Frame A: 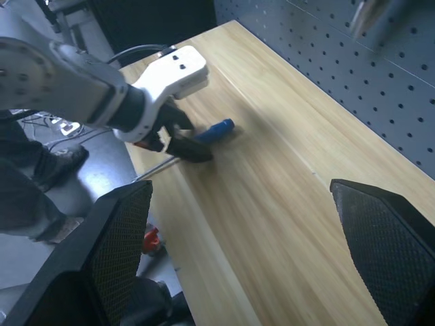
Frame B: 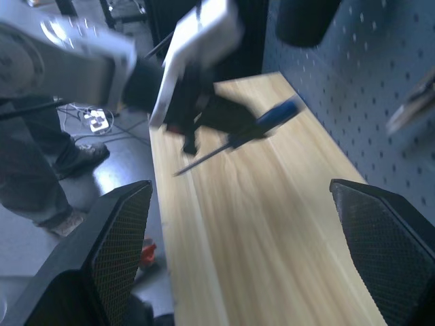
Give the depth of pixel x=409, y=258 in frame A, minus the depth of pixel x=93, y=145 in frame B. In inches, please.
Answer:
-48.7 inches
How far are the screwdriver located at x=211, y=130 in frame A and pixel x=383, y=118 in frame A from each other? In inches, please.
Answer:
about 8.2 inches
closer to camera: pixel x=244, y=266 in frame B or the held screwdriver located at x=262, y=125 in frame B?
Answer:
the held screwdriver located at x=262, y=125 in frame B
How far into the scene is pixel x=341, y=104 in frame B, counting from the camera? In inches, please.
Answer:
about 15.6 inches
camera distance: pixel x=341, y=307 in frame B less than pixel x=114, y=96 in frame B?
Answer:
no
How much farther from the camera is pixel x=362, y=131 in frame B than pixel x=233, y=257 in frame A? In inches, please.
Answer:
3.3 inches
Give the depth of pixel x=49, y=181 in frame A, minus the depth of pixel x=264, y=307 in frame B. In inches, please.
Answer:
34.7 inches
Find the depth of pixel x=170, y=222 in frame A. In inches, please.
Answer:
about 12.4 inches
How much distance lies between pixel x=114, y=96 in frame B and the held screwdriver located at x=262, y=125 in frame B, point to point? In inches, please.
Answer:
about 5.2 inches
